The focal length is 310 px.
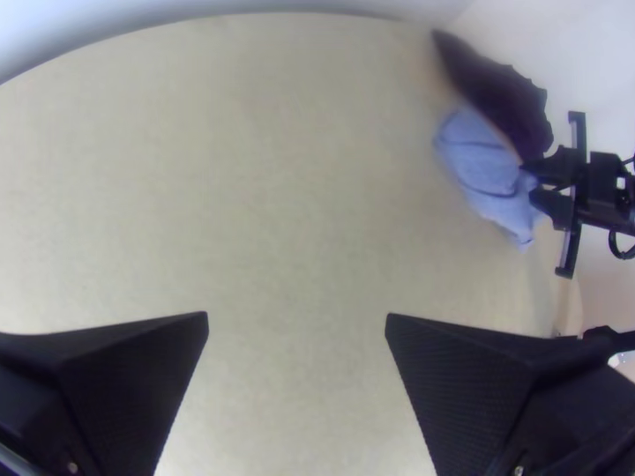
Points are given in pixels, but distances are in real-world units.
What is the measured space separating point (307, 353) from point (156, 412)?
0.183 meters

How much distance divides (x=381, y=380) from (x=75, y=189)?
0.319 metres

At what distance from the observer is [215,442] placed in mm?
189

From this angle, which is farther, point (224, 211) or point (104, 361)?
point (224, 211)

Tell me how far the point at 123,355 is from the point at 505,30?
44.44 inches

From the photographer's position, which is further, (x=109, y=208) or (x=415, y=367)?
(x=109, y=208)

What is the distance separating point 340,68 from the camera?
33.3 centimetres

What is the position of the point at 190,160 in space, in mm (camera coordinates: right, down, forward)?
(-105, -65, 233)

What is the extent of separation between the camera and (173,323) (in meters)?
0.078

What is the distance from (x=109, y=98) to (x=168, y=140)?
0.081 metres

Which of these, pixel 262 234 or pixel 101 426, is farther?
pixel 262 234

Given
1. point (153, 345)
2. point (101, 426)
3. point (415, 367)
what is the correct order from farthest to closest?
point (415, 367) → point (153, 345) → point (101, 426)

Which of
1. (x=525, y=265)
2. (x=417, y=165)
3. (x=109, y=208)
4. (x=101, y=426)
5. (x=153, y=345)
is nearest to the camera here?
(x=101, y=426)

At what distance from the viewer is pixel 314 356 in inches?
9.46

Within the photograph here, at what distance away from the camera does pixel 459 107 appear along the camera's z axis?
431 millimetres

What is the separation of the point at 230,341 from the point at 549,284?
1.863ft

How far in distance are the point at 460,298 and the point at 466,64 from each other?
1.377 feet

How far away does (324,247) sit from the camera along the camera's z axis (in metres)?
0.267

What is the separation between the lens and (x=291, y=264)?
0.251 m

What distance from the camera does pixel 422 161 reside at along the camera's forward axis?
1.147 ft

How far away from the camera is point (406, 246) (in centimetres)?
30.6

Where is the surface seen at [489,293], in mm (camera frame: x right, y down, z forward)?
(232, 72, 356)

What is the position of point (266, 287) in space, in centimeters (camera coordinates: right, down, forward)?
(-4.0, 4.0, 23.7)
